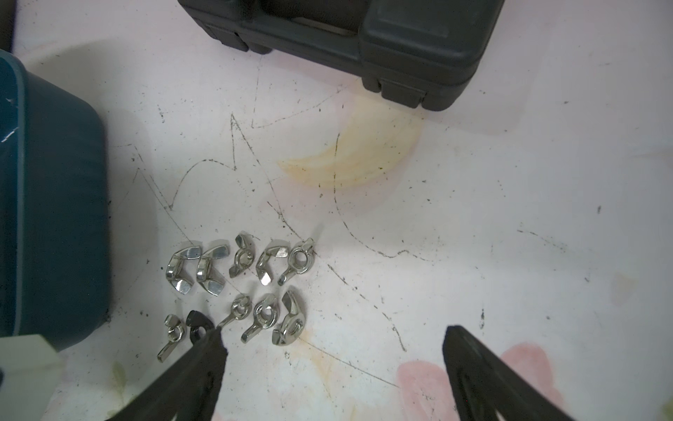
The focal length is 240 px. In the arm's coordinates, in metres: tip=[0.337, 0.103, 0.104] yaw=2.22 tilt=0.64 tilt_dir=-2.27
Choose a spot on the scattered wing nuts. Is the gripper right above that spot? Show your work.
Scattered wing nuts: pixel (175, 271)
Where the gripper would land: (352, 296)
Offset right in the image: about -0.148 m
Offset up in the image: about 0.015 m
Image right, in the arm's axes = (cos(yaw), sin(yaw)) = (cos(2.22), sin(2.22)) = (-0.605, 0.797)
Image up, in the arm's axes = (-sin(yaw), cos(yaw)) = (-0.797, -0.605)
Move = offset right * image right + offset up * image up = -0.148 * (-0.605, 0.797) + 0.015 * (-0.797, -0.605) = (0.078, -0.127) m
Target = tip + move = (0.337, 0.103) + (0.078, -0.127) = (0.415, -0.024) m
Length of the move = sqrt(0.078^2 + (-0.127)^2) = 0.149 m
Lined up (within 0.02 m)? 0.149 >= 0.02, so no
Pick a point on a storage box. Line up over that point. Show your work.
Storage box: pixel (54, 219)
Where the gripper would land: (352, 296)
Offset right in the image: about -0.226 m
Offset up in the image: about 0.054 m
Image right, in the arm's axes = (cos(yaw), sin(yaw)) = (cos(2.22), sin(2.22)) = (-0.605, 0.797)
Image up, in the arm's axes = (-sin(yaw), cos(yaw)) = (-0.797, -0.605)
Move = offset right * image right + offset up * image up = -0.226 * (-0.605, 0.797) + 0.054 * (-0.797, -0.605) = (0.094, -0.213) m
Target = tip + move = (0.337, 0.103) + (0.094, -0.213) = (0.431, -0.110) m
Length of the move = sqrt(0.094^2 + (-0.213)^2) = 0.233 m
Lined up before moving (within 0.02 m)? 0.233 >= 0.02, so no
